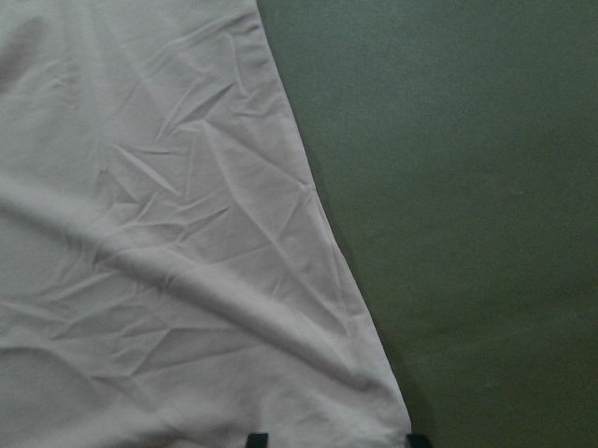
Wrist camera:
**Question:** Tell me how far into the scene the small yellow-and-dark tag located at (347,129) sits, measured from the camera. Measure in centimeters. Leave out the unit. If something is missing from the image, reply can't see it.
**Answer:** can't see it

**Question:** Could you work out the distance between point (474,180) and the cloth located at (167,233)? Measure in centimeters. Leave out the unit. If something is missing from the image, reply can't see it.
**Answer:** 16.2

